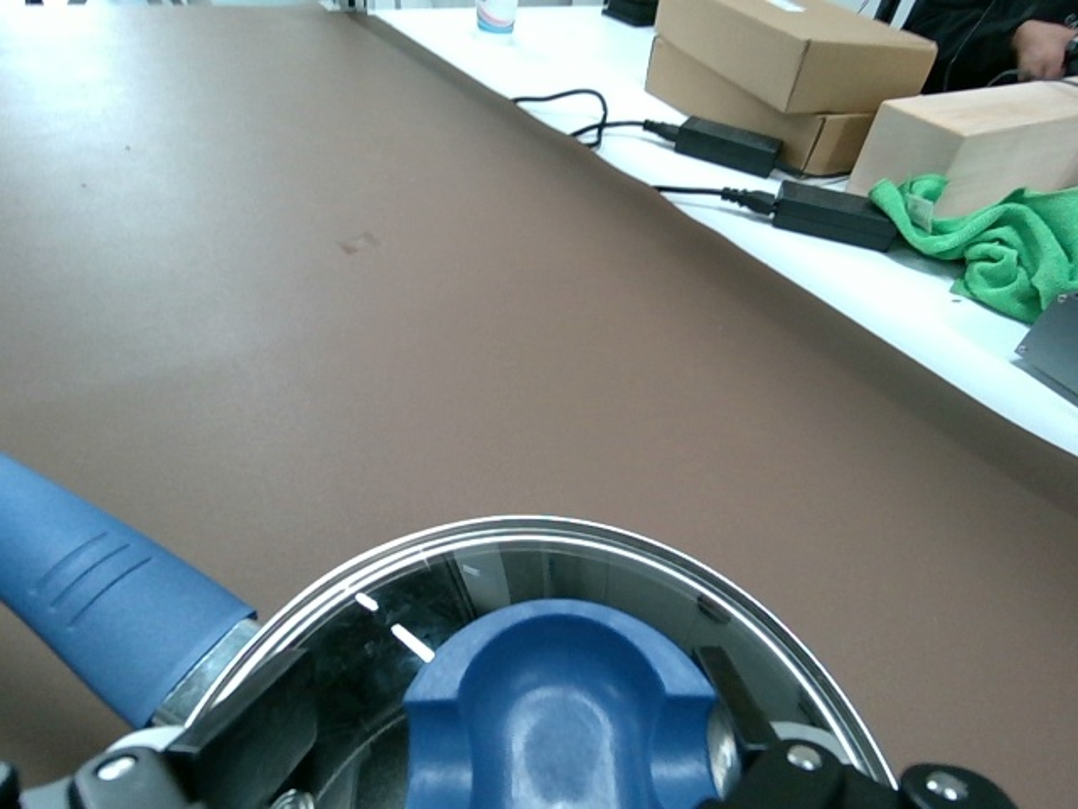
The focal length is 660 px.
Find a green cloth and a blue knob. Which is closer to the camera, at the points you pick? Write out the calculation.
Green cloth: at (994, 245), depth: about 53.4 cm
Blue knob: at (563, 708), depth: about 12.7 cm
Depths: 12.7 < 53.4
Closer to the camera: blue knob
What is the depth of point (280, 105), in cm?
66.6
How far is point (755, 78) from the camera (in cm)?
68.0
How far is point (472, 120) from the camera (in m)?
0.697
